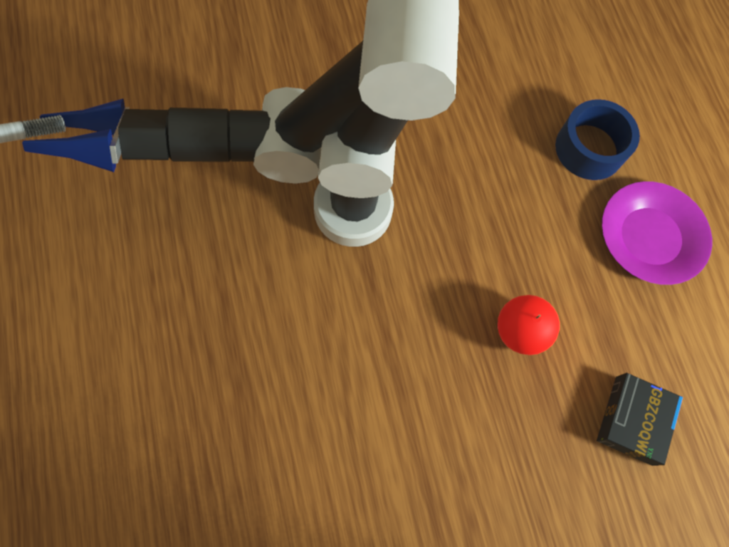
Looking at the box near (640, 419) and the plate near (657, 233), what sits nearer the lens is the box.
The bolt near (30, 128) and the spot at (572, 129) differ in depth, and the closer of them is the bolt near (30, 128).
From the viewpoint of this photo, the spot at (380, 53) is 18.5 inches away.
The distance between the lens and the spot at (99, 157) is 26.1 inches.
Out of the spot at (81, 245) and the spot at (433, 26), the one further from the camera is the spot at (81, 245).
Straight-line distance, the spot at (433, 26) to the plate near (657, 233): 19.9 inches.
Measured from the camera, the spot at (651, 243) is 32.3 inches away.
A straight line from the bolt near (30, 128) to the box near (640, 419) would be 30.1 inches long.
